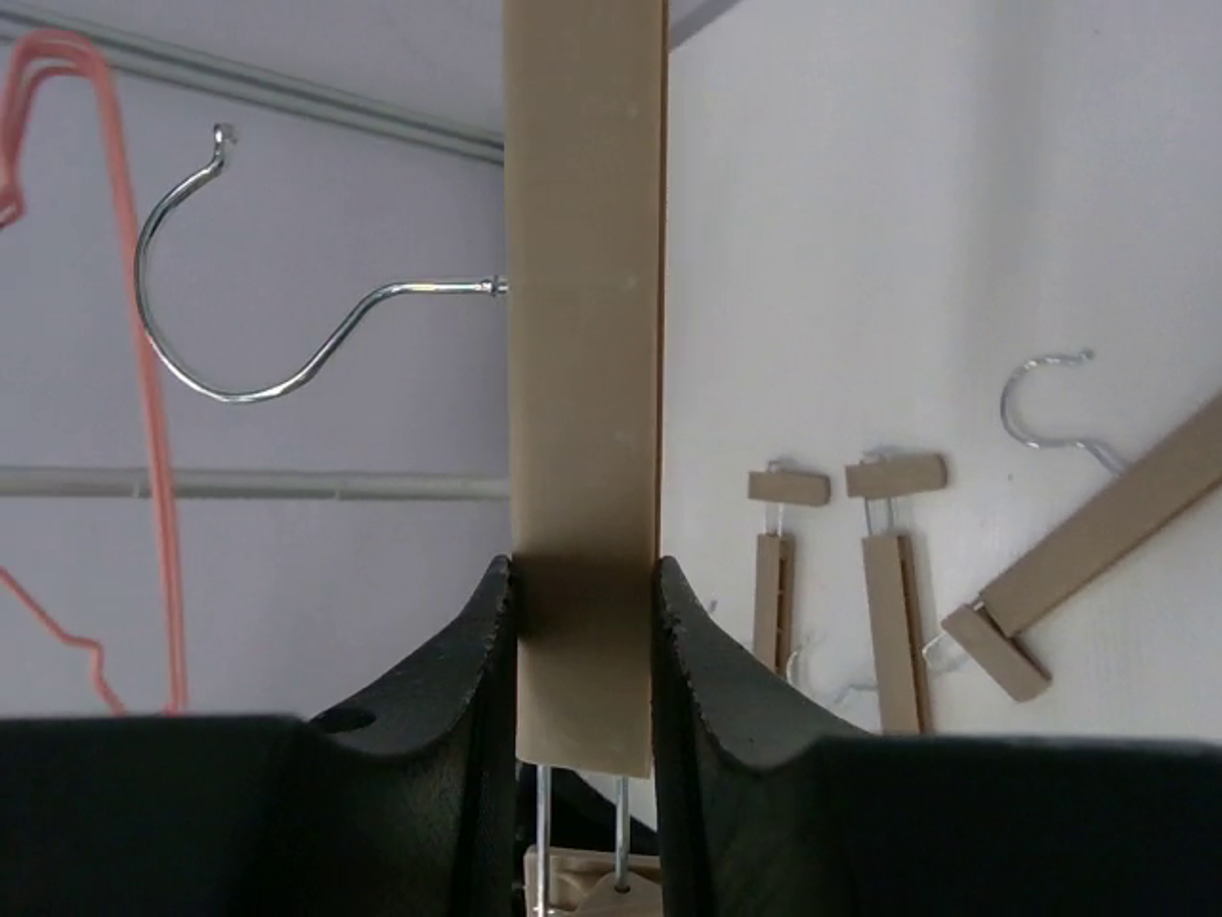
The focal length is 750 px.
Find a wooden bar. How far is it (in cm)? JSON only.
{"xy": [583, 62], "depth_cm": 11.6}
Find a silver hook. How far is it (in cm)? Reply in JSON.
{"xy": [222, 134], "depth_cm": 68.7}
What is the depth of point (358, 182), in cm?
84.4
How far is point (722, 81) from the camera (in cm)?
60.0
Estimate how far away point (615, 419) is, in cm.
12.9
